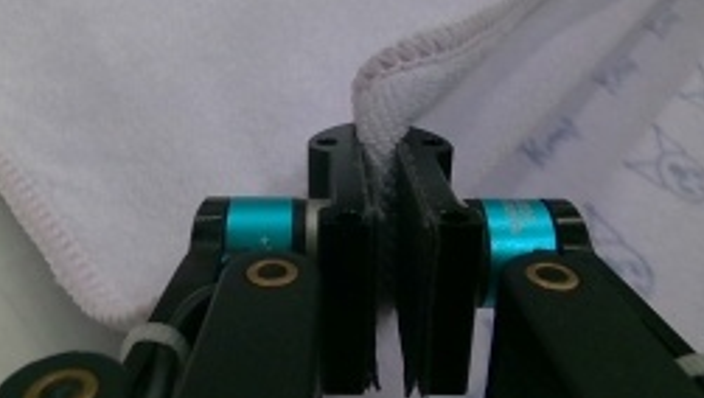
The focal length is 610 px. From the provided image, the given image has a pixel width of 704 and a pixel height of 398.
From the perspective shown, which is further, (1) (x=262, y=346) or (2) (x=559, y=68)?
(2) (x=559, y=68)

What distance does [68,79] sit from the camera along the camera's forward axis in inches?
5.69

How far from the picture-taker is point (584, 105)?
0.671 ft

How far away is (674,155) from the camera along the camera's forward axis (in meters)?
0.200

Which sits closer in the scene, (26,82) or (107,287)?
(107,287)

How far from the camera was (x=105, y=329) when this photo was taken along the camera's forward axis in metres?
0.097

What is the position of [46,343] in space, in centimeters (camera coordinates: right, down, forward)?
(-5.7, 2.7, 11.2)

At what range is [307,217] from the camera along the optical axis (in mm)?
86

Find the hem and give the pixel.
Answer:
[394, 77]

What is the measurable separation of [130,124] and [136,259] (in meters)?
0.044

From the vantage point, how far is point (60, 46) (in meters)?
0.153

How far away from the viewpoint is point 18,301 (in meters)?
0.116

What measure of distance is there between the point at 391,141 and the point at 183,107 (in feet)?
0.215

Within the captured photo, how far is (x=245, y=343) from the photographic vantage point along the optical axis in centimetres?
6.1

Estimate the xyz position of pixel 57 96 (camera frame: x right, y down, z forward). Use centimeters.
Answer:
(-7.0, -2.4, 13.9)

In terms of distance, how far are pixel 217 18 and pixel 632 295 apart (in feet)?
0.465

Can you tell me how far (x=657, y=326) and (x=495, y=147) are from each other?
11.1 cm

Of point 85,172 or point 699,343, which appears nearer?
point 85,172
